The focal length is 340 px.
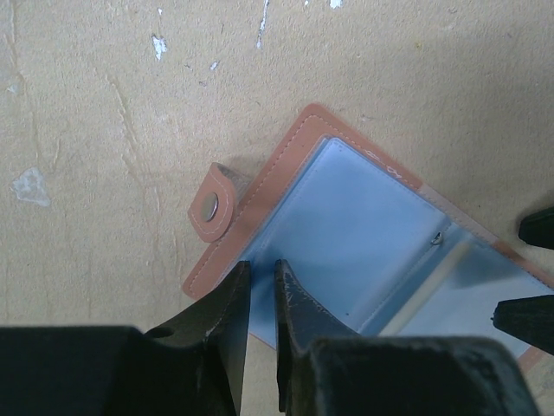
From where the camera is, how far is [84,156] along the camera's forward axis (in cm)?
14.4

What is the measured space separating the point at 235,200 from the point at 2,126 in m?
0.104

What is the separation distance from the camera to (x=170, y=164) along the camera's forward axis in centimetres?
14.5

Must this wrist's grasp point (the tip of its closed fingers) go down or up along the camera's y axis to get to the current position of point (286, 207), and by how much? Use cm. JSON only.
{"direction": "up", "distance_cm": 2.6}

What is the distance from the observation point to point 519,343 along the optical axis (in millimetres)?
158

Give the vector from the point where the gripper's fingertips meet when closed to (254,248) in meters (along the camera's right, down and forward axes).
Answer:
(-0.003, -0.009, -0.001)

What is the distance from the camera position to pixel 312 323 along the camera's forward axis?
0.260 ft

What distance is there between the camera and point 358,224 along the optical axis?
0.141 meters

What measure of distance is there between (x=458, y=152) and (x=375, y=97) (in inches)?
1.68

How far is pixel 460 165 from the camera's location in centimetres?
14.2

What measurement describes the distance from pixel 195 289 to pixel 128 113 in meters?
0.084

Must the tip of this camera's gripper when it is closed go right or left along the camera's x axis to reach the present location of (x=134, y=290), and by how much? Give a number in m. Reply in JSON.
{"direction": "left", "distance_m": 0.062}

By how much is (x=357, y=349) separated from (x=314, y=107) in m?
0.119

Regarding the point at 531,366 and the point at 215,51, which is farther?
the point at 531,366

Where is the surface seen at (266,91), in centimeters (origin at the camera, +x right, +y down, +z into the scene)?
(-0.6, -4.8, 13.6)

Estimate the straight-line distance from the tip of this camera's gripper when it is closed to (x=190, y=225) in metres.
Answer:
0.038

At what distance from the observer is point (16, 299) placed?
163 millimetres

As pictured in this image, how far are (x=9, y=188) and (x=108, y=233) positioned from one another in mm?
47

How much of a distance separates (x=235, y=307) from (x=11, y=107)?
132 millimetres

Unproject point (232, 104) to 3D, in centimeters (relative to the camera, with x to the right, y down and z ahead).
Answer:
(-2.0, -4.4, 13.8)

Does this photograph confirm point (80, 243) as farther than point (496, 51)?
Yes

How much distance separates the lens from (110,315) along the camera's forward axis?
0.539 feet

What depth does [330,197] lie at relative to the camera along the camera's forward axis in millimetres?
139

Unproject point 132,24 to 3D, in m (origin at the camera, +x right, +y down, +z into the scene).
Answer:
(-0.058, -0.073, 0.131)
